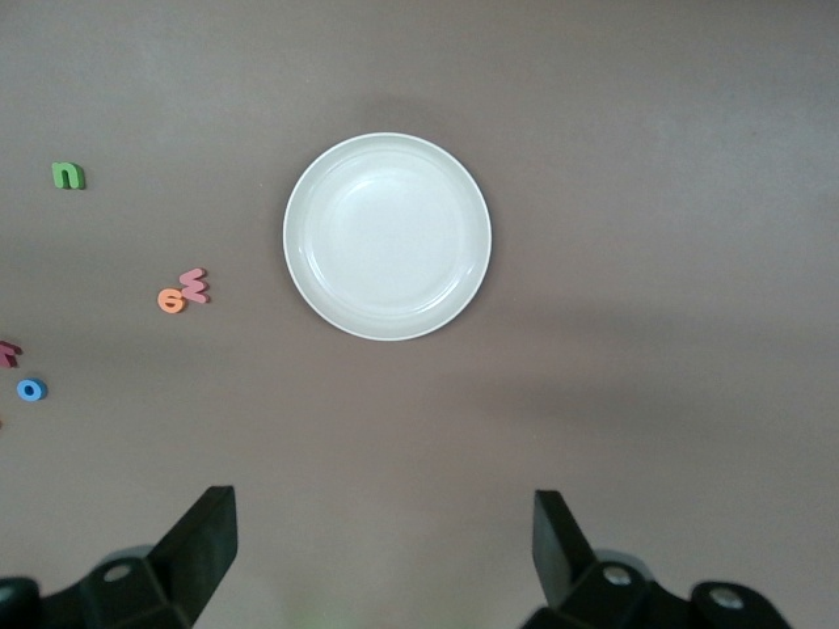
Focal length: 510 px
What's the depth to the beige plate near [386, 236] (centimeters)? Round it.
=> 50 centimeters
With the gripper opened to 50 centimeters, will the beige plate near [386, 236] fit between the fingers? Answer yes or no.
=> yes
